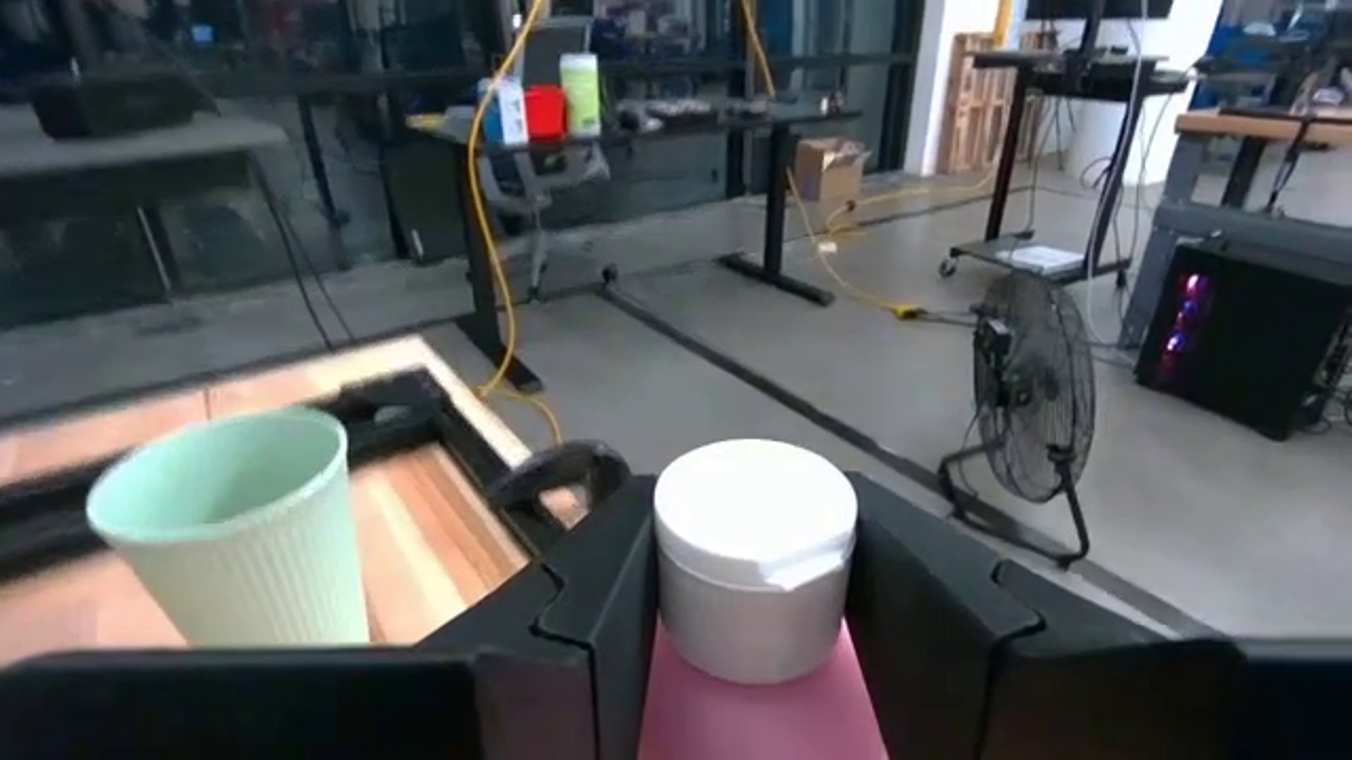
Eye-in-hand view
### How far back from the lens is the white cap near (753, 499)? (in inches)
~3.6 inches

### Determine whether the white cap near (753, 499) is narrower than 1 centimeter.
no

